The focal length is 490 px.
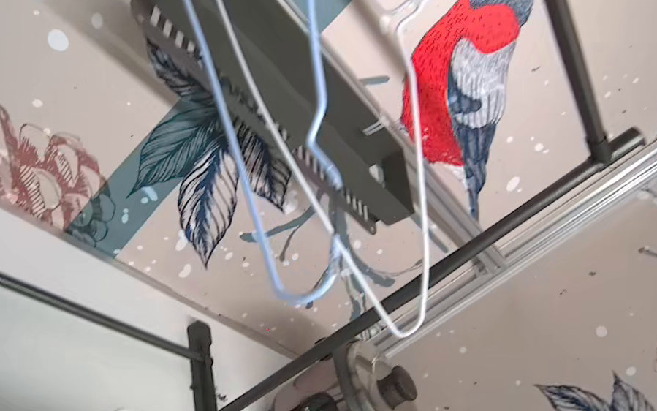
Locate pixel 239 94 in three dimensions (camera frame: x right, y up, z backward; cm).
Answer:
(-9.0, 10.1, -47.9)

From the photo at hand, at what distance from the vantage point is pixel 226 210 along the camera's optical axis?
766mm

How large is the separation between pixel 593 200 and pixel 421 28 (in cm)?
48.5

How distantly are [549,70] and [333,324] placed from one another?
574 millimetres

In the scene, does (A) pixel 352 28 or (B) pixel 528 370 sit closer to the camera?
(A) pixel 352 28

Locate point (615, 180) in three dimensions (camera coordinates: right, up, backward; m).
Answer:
(0.495, 0.040, -0.932)

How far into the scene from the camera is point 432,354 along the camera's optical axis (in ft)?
3.291

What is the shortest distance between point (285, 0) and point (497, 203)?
1.815 ft

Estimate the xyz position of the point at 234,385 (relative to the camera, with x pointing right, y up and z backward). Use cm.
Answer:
(-15.4, -26.9, -76.9)

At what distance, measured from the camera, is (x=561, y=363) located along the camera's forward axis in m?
0.848

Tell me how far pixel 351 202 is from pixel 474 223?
0.355 metres

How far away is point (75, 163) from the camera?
2.085ft

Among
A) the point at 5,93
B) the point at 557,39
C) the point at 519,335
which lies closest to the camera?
the point at 557,39

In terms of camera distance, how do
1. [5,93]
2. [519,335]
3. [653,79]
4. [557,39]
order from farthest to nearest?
[519,335] → [653,79] → [5,93] → [557,39]

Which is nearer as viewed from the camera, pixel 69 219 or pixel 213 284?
pixel 69 219

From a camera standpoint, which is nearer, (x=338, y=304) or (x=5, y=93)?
(x=5, y=93)

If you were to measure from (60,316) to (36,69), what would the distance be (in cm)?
27.8

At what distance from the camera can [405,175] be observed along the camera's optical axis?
0.679 metres

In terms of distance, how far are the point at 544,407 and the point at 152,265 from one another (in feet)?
2.183

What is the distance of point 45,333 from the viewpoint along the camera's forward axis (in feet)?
1.750

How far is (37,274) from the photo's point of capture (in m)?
0.575

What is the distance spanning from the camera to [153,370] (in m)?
0.643

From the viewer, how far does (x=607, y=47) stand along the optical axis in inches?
30.89
